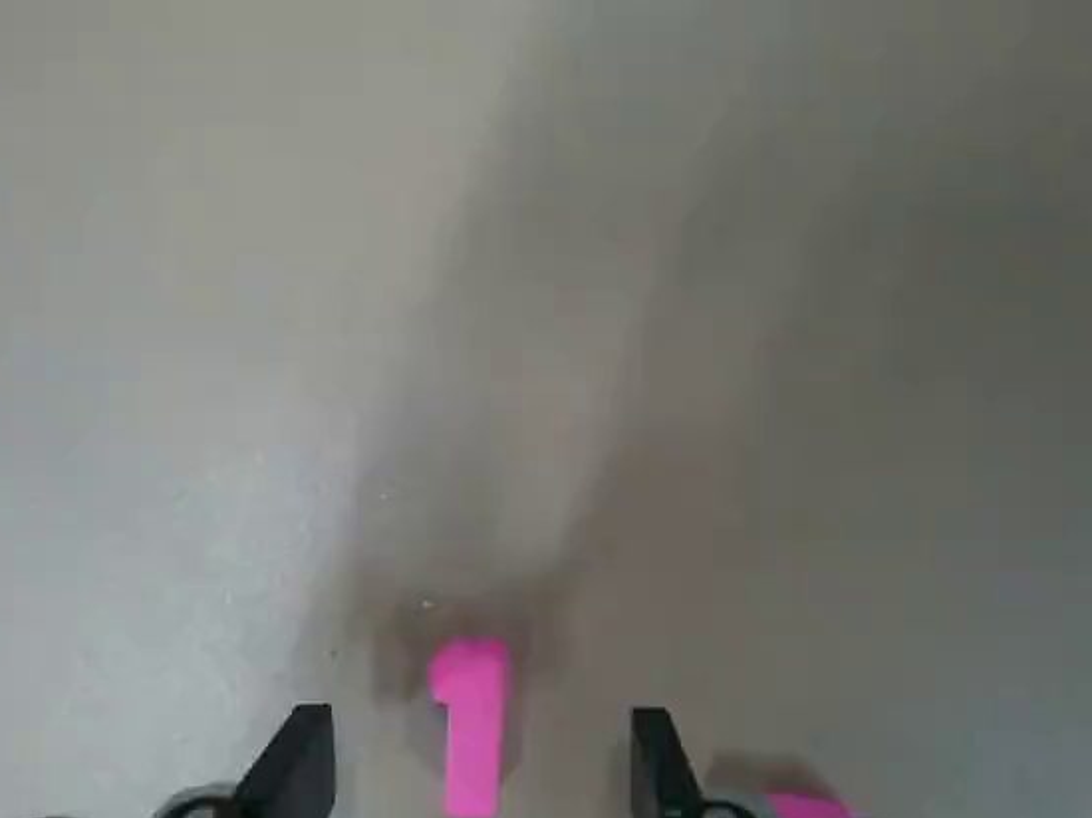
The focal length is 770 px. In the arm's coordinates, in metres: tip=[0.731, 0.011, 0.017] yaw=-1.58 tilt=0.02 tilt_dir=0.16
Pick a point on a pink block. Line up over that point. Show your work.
Pink block: pixel (471, 666)
Spot straight below the gripper: (487, 722)
Offset right in the image ≈ -0.004 m
Offset up in the image ≈ 0.013 m
Image right, in the arm's axes = (cos(yaw), sin(yaw)) = (cos(-1.58), sin(-1.58)) = (-0.009, -1.000)
Image up, in the arm's axes = (-sin(yaw), cos(yaw)) = (1.000, -0.009)
Move = offset right * image right + offset up * image up = -0.004 * (-0.009, -1.000) + 0.013 * (1.000, -0.009) = (0.013, 0.004) m
New position = tip + move = (0.731, 0.011) + (0.013, 0.004) = (0.744, 0.015) m
Distance to move = sqrt(0.013^2 + 0.004^2) = 0.014 m
Lined up already (within 0.02 m)? 0.014 < 0.02, so yes
